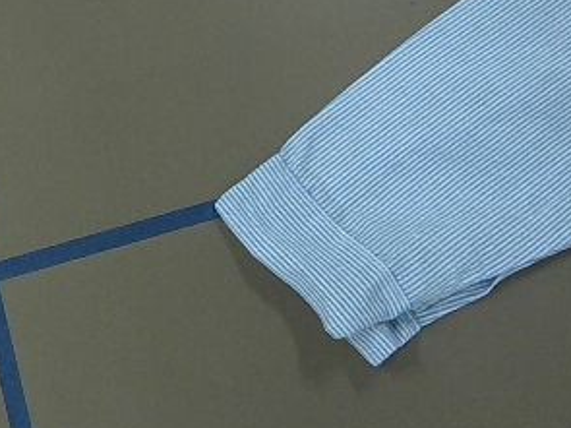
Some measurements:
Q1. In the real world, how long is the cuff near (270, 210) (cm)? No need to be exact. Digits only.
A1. 11

